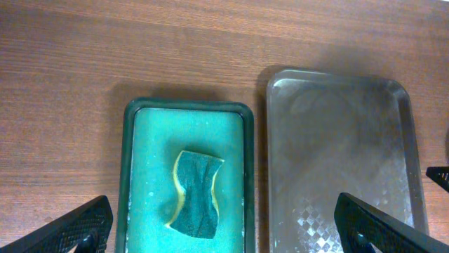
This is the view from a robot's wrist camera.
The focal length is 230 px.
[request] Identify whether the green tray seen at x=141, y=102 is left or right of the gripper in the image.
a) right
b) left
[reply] b
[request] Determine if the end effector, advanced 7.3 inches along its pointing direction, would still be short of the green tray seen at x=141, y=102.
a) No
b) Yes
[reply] b
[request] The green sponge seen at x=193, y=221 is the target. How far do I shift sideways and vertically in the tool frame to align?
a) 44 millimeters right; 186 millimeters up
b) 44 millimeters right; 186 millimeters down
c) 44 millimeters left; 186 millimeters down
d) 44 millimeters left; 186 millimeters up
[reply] c
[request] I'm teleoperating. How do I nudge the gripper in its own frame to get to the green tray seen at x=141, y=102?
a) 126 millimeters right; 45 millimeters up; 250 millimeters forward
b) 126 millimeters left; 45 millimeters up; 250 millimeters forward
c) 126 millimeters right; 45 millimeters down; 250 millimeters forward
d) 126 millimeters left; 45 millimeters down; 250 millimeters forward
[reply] d
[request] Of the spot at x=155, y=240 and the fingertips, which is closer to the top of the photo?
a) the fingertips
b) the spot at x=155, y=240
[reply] a
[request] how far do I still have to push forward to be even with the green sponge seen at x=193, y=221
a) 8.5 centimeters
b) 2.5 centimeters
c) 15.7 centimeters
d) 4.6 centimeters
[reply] c
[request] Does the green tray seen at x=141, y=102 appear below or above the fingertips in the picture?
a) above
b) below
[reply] a
